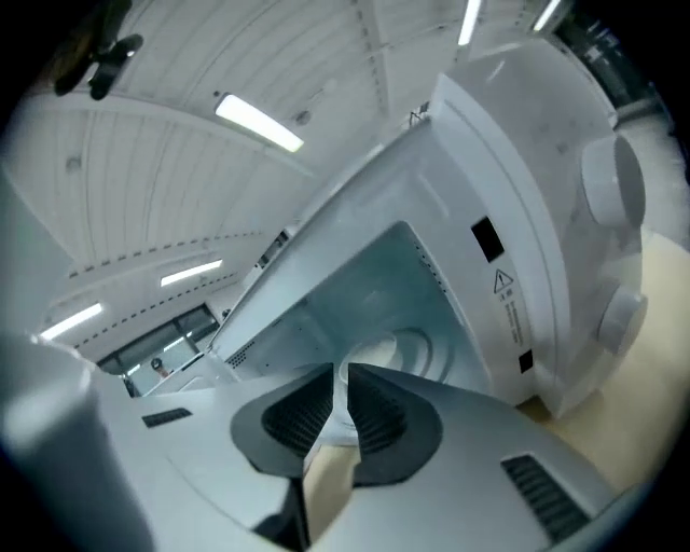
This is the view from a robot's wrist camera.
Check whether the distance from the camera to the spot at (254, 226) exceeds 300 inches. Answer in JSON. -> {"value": false}
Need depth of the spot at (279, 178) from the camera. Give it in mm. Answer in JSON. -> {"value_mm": 2501}
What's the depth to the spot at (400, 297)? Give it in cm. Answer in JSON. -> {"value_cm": 35.6}
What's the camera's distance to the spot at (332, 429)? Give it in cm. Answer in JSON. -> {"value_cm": 19.7}
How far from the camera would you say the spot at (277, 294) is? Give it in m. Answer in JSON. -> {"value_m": 0.114}
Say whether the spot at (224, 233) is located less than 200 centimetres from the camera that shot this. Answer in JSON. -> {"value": false}
